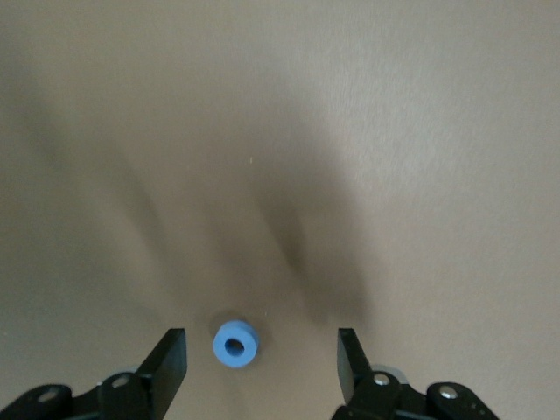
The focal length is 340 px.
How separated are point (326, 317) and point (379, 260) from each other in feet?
0.14

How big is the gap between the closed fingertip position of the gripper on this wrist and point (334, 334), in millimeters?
47

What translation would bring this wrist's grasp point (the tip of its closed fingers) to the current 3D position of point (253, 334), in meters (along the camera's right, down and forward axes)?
(-0.006, 0.006, 0.027)

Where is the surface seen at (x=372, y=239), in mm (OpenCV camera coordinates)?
(47, 13, 178)

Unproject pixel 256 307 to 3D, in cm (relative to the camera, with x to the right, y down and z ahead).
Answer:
(-1.5, 5.3, 19.1)

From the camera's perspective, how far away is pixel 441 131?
165mm

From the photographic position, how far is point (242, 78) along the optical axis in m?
0.17

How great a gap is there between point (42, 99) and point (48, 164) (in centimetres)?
3.5

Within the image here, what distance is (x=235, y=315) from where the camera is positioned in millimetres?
194

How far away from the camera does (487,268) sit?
0.17 m

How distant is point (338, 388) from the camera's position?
7.71 inches

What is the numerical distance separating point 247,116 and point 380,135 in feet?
0.22

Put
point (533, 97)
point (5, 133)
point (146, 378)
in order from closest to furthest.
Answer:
1. point (146, 378)
2. point (533, 97)
3. point (5, 133)

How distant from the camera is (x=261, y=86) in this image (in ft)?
0.56

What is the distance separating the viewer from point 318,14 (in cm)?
16.1

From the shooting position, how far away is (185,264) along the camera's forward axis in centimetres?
19.1

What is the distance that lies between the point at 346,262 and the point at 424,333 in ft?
0.19

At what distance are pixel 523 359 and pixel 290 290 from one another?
5.19 inches

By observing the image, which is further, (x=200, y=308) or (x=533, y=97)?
(x=200, y=308)

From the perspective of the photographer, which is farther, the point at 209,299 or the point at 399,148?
the point at 209,299

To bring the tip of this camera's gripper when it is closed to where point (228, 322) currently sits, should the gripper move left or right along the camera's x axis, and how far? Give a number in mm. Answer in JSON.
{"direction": "left", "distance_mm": 21}

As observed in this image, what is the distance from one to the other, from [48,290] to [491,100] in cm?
26.4

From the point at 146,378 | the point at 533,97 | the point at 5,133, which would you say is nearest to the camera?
the point at 146,378

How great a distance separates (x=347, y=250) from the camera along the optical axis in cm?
18.0

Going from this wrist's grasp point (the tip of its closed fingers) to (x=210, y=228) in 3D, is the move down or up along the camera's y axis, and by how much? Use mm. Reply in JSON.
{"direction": "up", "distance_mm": 54}

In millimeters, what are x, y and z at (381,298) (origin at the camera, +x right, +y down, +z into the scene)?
(53, 46, 184)

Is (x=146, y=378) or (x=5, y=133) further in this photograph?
(x=5, y=133)
